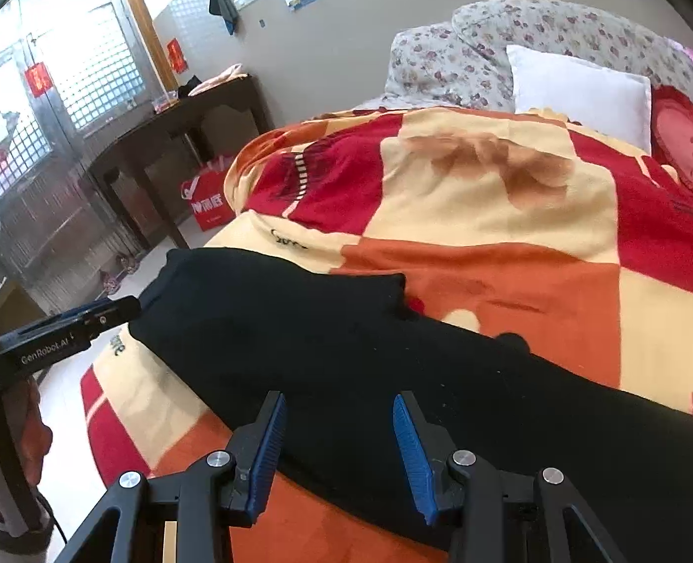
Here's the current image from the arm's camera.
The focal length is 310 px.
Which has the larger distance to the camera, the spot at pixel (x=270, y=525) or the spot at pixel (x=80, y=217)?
The spot at pixel (x=80, y=217).
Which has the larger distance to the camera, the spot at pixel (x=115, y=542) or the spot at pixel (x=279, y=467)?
The spot at pixel (x=279, y=467).
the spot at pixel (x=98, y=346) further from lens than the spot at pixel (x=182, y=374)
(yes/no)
Yes.
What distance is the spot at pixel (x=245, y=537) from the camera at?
12.3 centimeters.
